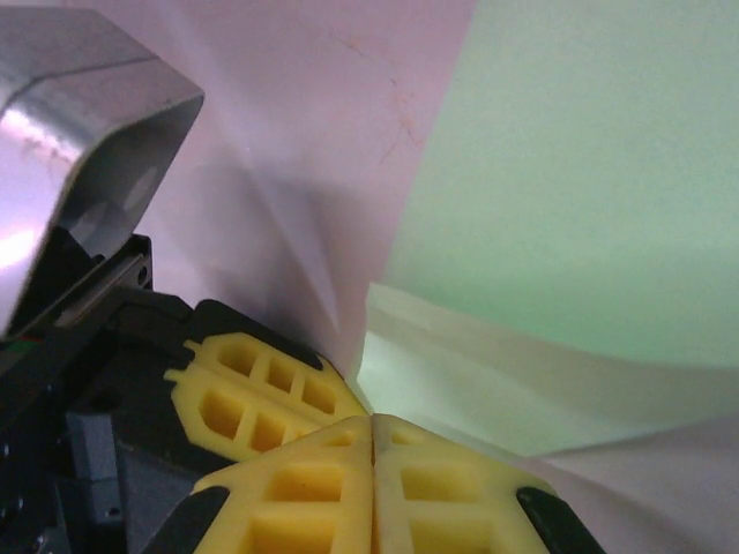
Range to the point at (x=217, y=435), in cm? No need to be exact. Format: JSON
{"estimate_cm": 9}
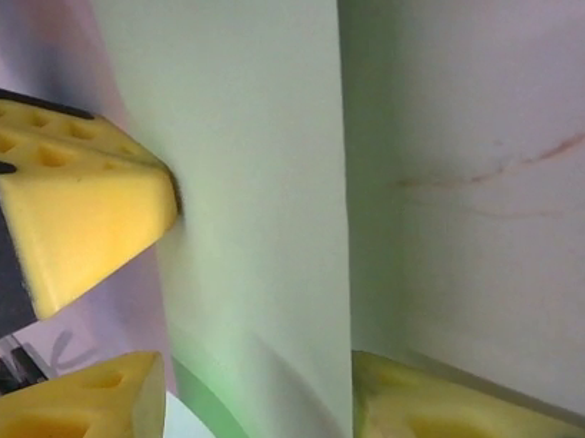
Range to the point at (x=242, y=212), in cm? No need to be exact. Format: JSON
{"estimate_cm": 11}
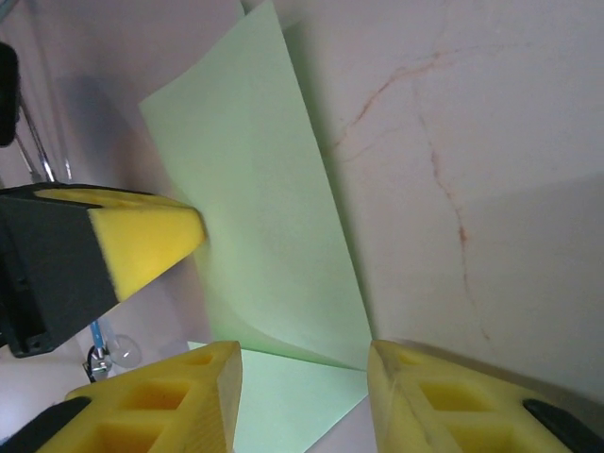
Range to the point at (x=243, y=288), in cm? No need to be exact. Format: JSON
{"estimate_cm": 15}
